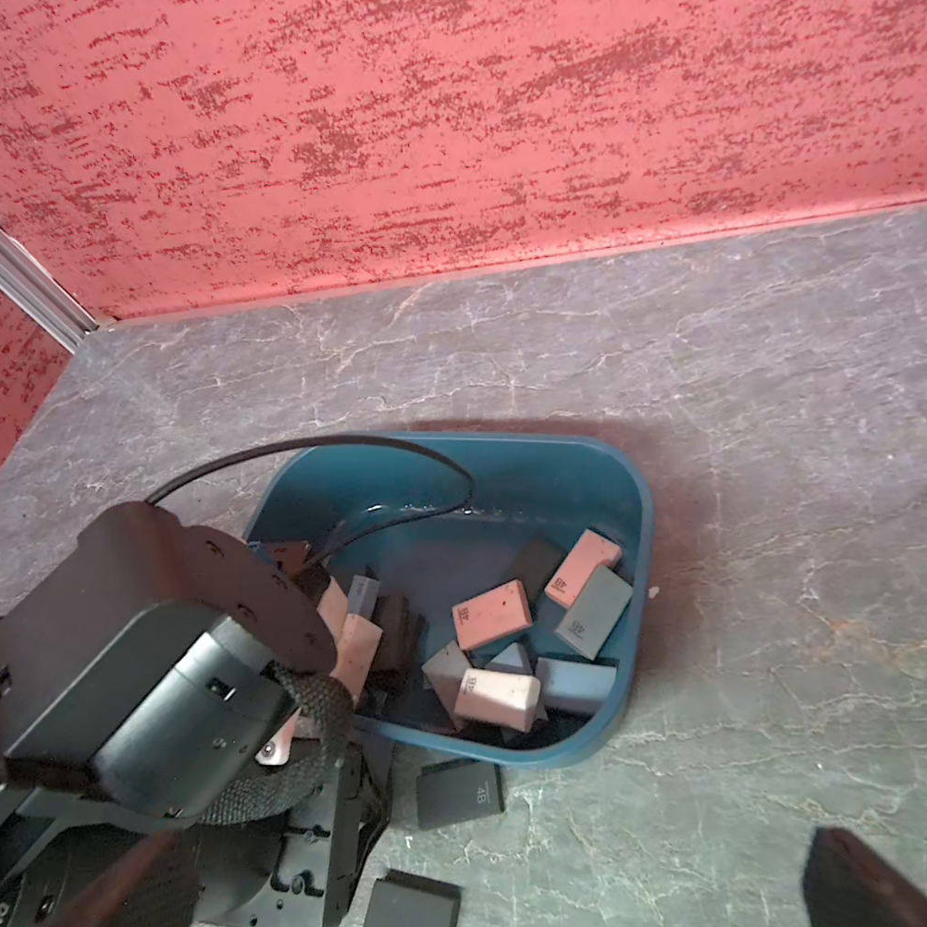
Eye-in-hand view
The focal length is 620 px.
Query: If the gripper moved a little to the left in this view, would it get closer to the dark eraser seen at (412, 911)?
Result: yes
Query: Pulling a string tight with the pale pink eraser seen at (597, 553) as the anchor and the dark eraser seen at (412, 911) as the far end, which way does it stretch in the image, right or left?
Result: left
